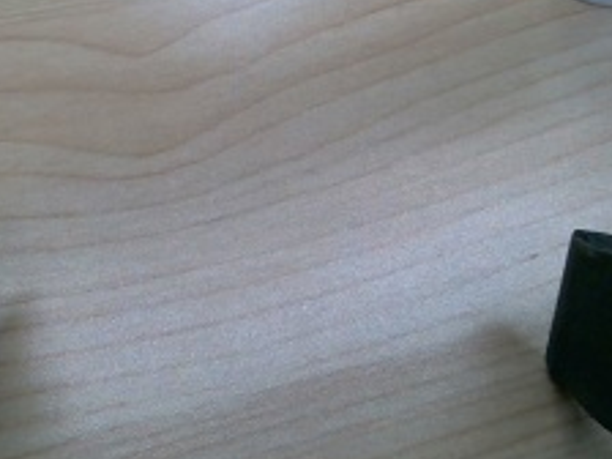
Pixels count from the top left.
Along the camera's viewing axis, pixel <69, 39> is 12.0 centimeters out.
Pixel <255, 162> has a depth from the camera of 11.3 centimeters.
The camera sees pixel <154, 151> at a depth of 11.1 centimeters.
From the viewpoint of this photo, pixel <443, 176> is 11.7 centimeters away.
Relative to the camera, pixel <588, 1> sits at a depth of 14.1 centimeters.
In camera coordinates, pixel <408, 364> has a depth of 10.0 centimeters.
